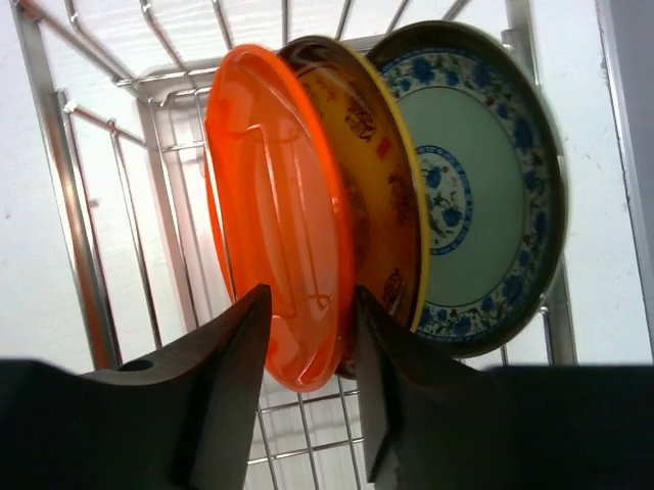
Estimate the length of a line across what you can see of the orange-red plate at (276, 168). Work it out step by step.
Actual span ~ 13.3 cm
Edges: (253, 45), (317, 387)
Span in pixels = sqrt((317 - 253)**2 + (387 - 45)**2) = 348 px
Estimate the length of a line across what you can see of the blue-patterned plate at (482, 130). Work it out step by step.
Actual span ~ 12.5 cm
Edges: (450, 22), (507, 340)
Span in pixels = sqrt((507 - 450)**2 + (340 - 22)**2) = 323 px
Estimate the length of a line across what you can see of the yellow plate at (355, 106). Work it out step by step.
Actual span ~ 10.6 cm
Edges: (325, 38), (419, 314)
Span in pixels = sqrt((419 - 325)**2 + (314 - 38)**2) = 292 px
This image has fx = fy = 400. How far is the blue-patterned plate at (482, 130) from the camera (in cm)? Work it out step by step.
Distance = focal length * actual span / span in pixels = 400 * 12.5 / 323 = 15.5 cm
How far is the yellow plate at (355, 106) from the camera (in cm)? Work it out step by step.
Distance = focal length * actual span / span in pixels = 400 * 10.6 / 292 = 14.5 cm
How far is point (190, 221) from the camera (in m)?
0.27
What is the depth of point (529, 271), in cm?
15.0
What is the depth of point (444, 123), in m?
0.18
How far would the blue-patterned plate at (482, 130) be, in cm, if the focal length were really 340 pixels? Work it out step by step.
Distance = focal length * actual span / span in pixels = 340 * 12.5 / 323 = 13.2 cm
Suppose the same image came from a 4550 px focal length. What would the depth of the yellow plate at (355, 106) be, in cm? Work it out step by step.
Distance = focal length * actual span / span in pixels = 4550 * 10.6 / 292 = 165.2 cm
